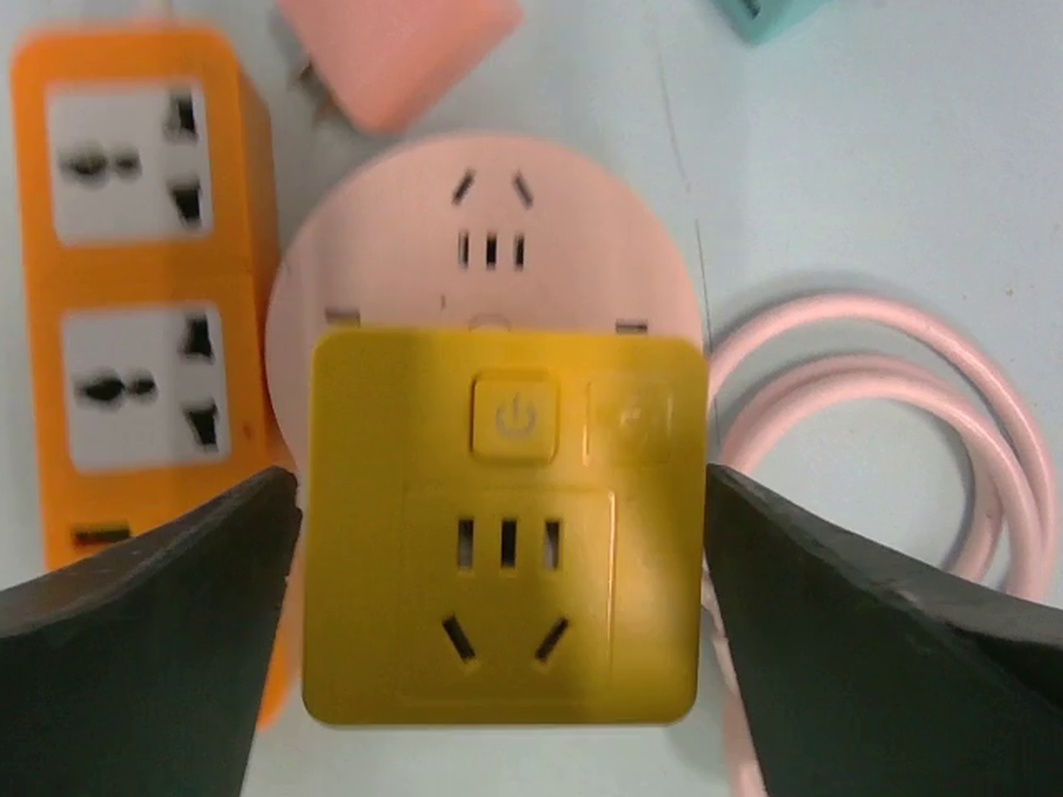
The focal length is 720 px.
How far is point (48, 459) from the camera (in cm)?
15.4
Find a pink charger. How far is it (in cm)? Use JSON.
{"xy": [394, 48], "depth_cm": 16.2}
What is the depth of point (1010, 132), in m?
0.206
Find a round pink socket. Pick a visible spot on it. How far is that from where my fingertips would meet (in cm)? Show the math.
Where the fingertips would meet: at (498, 483), depth ≈ 14.9 cm
Round pink socket: at (482, 231), depth ≈ 16.6 cm
Ahead = object depth − fingertip depth = 16.6 − 14.9 = 1.7 cm
Right of the fingertips ≈ -0.4 cm
Down from the fingertips ≈ -5.6 cm
Distance = √(ahead² + right² + down²) = √(1.7² + (-0.4)² + (-5.6)²) = 5.9 cm
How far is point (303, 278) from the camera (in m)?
0.161
